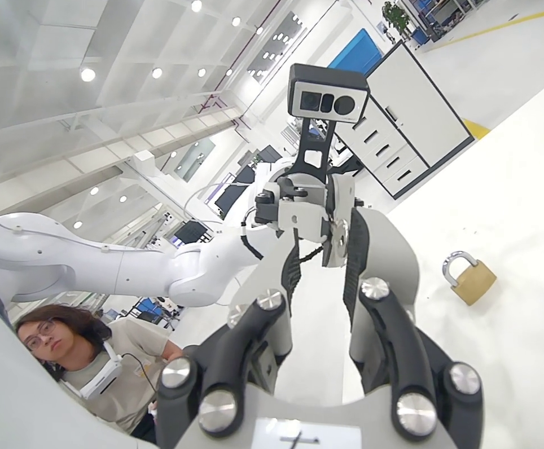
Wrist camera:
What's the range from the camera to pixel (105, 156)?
Around 478.2 cm
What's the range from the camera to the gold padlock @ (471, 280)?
Around 26.7 cm
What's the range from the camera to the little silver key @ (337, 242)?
Around 21.6 cm
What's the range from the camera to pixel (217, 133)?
Around 643.1 cm
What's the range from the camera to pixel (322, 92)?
Around 21.3 cm
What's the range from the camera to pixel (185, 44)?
Around 499.5 cm
